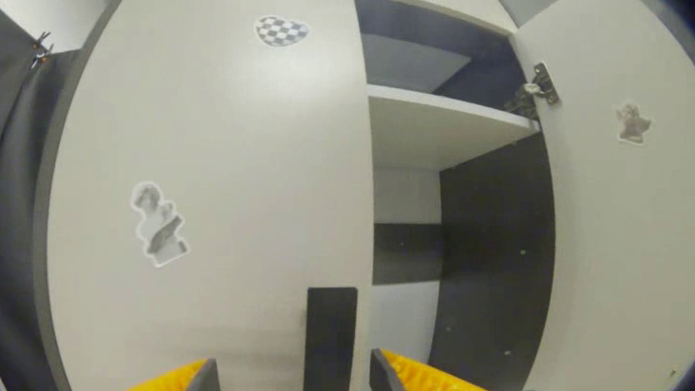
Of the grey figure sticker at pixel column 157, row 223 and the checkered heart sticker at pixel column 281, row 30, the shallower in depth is the grey figure sticker.
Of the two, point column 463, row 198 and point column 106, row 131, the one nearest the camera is point column 106, row 131.
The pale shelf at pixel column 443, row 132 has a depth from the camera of 0.365m.
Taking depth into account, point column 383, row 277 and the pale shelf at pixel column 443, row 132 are 0.288m apart.
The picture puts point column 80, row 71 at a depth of 0.170m.
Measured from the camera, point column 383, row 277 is 0.501m away.
